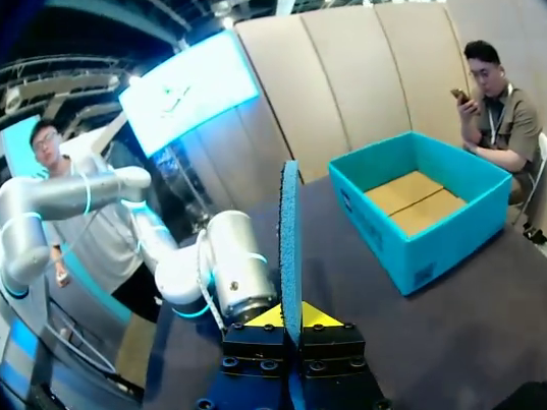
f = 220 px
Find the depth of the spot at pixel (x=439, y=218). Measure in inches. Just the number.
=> 15.4
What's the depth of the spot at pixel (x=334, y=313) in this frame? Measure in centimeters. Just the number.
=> 34.3
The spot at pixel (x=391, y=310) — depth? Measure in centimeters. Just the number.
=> 29.3
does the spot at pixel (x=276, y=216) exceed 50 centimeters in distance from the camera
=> yes
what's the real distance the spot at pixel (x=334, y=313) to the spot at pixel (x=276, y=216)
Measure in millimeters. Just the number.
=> 429
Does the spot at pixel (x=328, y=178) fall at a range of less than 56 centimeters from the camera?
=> no
